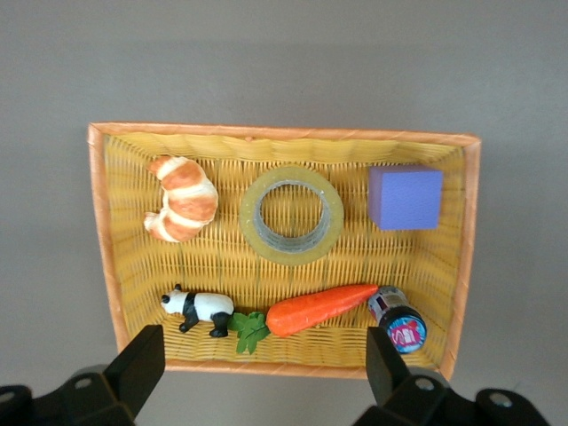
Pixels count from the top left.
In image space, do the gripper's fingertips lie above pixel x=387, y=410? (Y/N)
Y

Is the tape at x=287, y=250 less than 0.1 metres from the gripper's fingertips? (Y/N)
N

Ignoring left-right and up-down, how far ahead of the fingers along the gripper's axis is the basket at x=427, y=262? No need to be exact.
25 centimetres

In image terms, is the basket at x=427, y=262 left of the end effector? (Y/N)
N

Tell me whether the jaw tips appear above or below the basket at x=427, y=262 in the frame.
below

